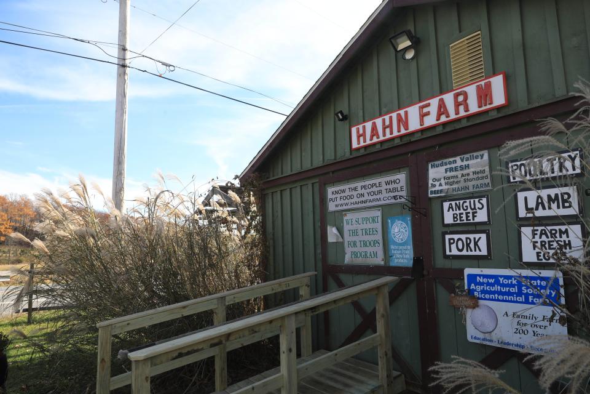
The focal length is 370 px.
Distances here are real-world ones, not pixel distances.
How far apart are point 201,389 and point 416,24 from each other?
5214mm

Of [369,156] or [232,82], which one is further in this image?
[232,82]

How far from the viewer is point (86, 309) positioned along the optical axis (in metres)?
4.59

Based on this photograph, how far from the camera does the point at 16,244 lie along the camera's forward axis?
21.3 ft

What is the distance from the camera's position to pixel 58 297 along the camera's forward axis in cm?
473

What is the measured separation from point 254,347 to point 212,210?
2227mm

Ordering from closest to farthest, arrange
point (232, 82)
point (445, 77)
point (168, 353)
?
1. point (168, 353)
2. point (445, 77)
3. point (232, 82)

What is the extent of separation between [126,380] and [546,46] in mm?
5188

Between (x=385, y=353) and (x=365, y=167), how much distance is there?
231cm

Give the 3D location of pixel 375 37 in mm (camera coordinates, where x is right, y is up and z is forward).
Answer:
(1079, 2129, 4898)

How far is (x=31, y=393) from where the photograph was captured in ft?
15.0

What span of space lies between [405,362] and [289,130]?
3.83 metres

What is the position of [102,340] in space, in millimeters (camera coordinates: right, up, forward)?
(-1913, -1429, 3654)

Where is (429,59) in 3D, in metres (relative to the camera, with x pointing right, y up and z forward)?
(1.56, 1.59, 4.25)

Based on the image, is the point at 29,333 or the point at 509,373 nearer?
the point at 509,373

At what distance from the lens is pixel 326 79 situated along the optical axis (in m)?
5.42

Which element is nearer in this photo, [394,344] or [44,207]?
[394,344]

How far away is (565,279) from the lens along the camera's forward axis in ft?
10.0

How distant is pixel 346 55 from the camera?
16.7 feet

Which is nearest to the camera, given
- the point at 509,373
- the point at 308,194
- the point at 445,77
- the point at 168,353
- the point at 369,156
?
the point at 168,353

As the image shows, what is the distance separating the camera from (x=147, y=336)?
4590mm

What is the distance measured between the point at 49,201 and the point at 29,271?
47.8 inches

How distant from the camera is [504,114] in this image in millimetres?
3506
